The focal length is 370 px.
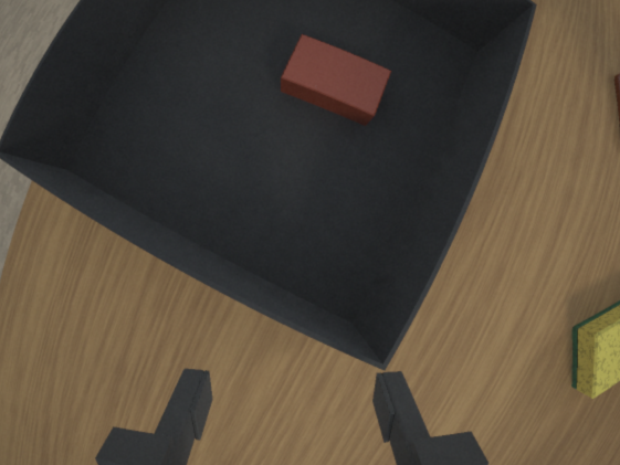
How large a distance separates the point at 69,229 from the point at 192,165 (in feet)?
0.30

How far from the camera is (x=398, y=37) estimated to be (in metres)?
0.21

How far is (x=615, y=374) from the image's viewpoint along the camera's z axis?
8.03 inches

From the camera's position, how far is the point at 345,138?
0.685 feet

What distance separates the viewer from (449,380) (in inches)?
8.69

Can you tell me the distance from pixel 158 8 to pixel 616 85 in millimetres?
372

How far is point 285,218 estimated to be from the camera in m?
0.21

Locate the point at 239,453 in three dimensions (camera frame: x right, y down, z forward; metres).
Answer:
(-0.046, 0.146, 0.210)

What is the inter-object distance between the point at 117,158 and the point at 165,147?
0.03 meters

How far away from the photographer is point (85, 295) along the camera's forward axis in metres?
0.20

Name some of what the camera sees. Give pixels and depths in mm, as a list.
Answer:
- block [334, 80]: 185 mm
- sponge [611, 344]: 202 mm
- bin [265, 157]: 205 mm

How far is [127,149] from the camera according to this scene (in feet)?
0.65

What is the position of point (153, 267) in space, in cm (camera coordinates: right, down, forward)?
(-9.3, 2.1, 20.4)

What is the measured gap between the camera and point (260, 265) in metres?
0.21

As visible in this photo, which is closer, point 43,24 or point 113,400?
point 113,400

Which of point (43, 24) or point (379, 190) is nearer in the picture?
point (379, 190)

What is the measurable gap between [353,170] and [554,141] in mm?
159

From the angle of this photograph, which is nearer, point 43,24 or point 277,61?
point 277,61
